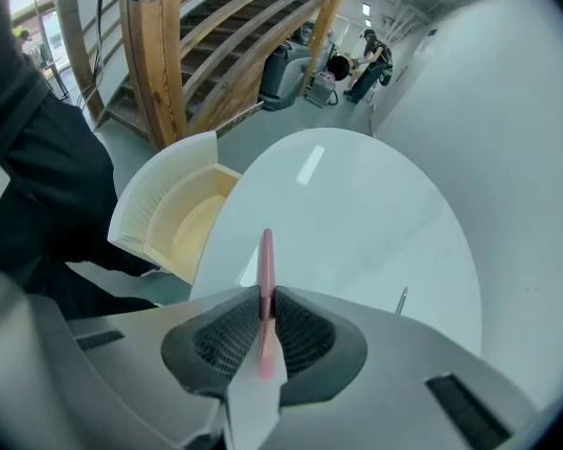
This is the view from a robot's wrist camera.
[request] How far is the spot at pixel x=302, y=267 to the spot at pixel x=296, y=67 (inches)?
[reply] roughly 76.6 inches
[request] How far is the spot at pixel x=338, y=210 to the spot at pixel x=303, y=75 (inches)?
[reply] roughly 84.3 inches
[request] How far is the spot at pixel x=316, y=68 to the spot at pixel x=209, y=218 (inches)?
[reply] roughly 102.6 inches
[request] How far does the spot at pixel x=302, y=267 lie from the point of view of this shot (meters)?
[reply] roughly 0.143 meters
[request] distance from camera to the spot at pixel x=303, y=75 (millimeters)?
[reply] roughly 1407 millimeters
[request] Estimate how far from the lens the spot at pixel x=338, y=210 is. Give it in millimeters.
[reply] roughly 180 millimeters
